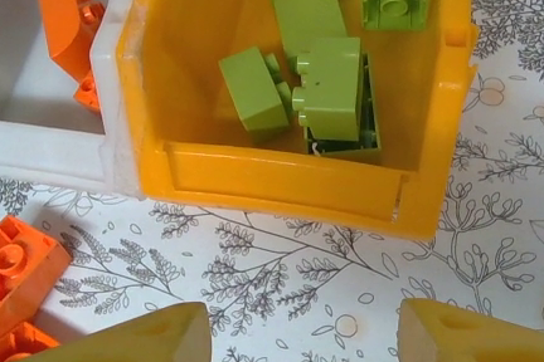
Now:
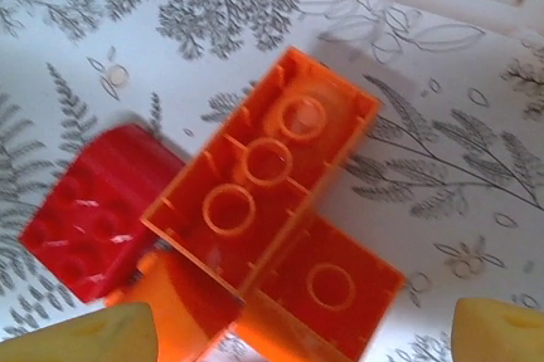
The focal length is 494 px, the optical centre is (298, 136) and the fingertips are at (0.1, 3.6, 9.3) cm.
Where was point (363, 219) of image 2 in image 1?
[66, 321]
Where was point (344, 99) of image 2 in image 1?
[38, 243]
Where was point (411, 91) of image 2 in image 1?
[97, 231]
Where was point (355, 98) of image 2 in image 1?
[43, 241]
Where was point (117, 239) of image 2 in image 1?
out of view
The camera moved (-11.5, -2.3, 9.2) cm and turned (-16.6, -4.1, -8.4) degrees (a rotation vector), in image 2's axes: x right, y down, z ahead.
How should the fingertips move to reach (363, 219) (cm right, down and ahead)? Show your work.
Same point in image 1: (66, 321)
Lens distortion: small
Without the rotation = (66, 321) rotated by (16.6, 4.1, 8.4) degrees = (106, 137)
Parallax in x = 106 - 363 = -257 px
Pixels from centre = 106 - 298 = -192 px
Depth = (focal length * move right - pixels from centre * move ahead) / parallax = (494 * (-11.5) - (-192) * 9.2) / (-257) = (-5681 - (-1766.4)) / (-257) = -3914.6 / (-257) = 15.2 cm
Right of the camera = (x - centre x) * depth / focal length = (363 - 298) * 15.2 / 494 = 2.0 cm
Down from the camera = (y - centre y) * depth / focal length = (219 - 136) * 15.2 / 494 = 2.6 cm
From the fingertips = (right, down, depth) - fingertips = (2.0, 2.6, 15.2) - (0.1, 3.6, 9.3) = (1.9, -1.0, 5.9) cm
Is that point where the fingertips would close? no
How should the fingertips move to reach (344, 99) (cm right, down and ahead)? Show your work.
Same point in image 1: (38, 243)
Lens distortion: small
Without the rotation = (38, 243) rotated by (16.6, 4.1, 8.4) degrees = (82, 63)
Parallax in x = 82 - 344 = -262 px
Pixels from centre = 82 - 298 = -216 px
Depth = (focal length * move right - pixels from centre * move ahead) / parallax = (494 * (-11.5) - (-216) * 9.2) / (-262) = (-5681 - (-1987.2)) / (-262) = -3693.8 / (-262) = 14.1 cm
Right of the camera = (x - centre x) * depth / focal length = (344 - 298) * 14.1 / 494 = 1.3 cm
Down from the camera = (y - centre y) * depth / focal length = (99 - 136) * 14.1 / 494 = -1.1 cm
From the fingertips = (right, down, depth) - fingertips = (1.3, -1.1, 14.1) - (0.1, 3.6, 9.3) = (1.2, -4.7, 4.8) cm
Is that point where the fingertips would close? no
